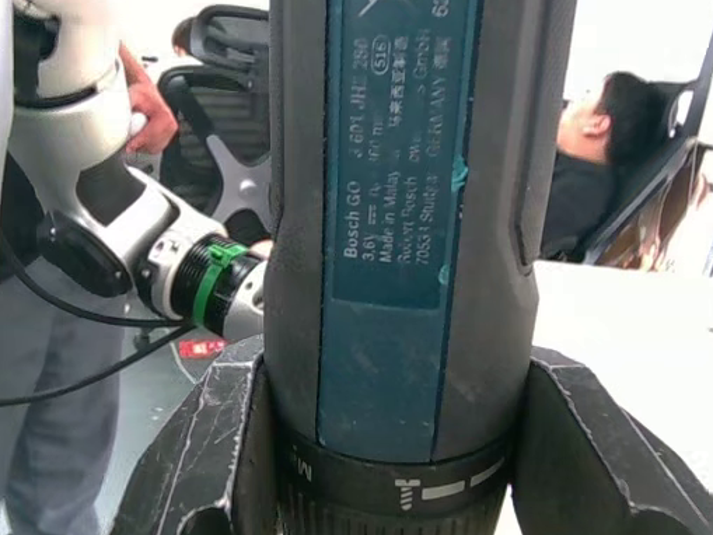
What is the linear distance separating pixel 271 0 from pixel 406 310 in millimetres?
39

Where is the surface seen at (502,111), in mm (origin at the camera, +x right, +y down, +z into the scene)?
(16, -17, 62)

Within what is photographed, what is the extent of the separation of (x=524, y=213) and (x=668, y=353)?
1.709ft

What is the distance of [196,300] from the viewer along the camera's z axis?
1.039 ft

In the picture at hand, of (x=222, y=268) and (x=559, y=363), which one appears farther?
(x=222, y=268)

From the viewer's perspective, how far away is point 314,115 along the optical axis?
63 mm

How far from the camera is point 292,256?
0.07 metres

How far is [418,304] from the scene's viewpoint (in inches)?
2.58

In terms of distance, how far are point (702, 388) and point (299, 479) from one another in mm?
474

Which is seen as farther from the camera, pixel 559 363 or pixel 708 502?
pixel 559 363

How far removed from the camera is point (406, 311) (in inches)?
2.59

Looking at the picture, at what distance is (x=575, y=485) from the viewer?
0.214 feet

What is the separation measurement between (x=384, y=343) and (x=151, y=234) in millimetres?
286

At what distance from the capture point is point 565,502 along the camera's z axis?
0.221ft

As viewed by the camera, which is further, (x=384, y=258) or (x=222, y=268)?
(x=222, y=268)

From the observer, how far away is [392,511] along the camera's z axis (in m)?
0.07

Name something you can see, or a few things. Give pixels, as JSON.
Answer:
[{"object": "seated person", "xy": [610, 132]}]

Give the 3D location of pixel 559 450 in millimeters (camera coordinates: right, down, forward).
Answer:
(26, 24, 70)
